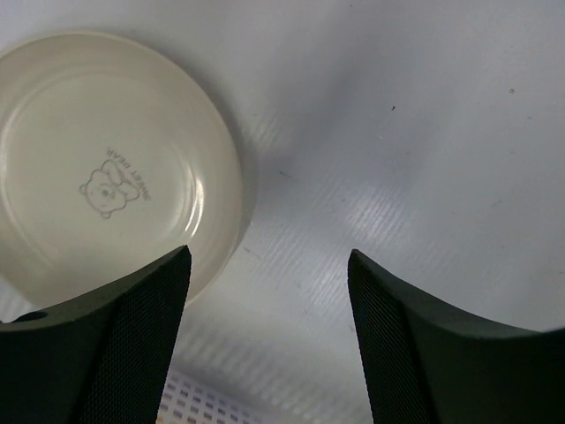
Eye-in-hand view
**Distance from the jaw tips to the cream plate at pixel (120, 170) along the approach axis in cm?**
10.0 cm.

**right of the claw: the cream plate?**
Nope.

